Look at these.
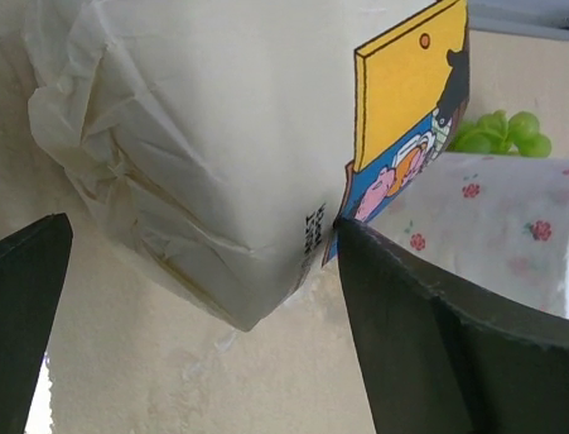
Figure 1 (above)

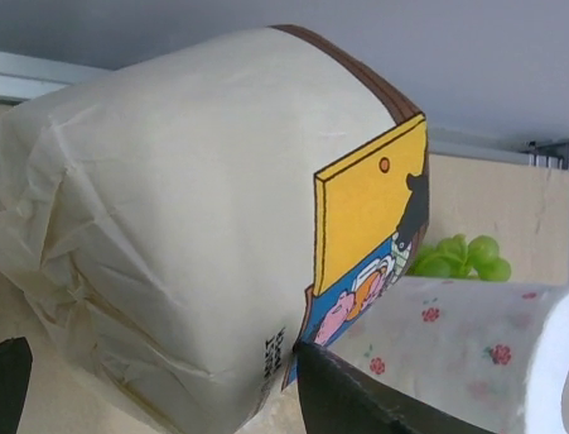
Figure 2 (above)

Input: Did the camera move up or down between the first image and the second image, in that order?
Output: Up
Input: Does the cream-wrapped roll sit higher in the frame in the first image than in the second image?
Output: Yes
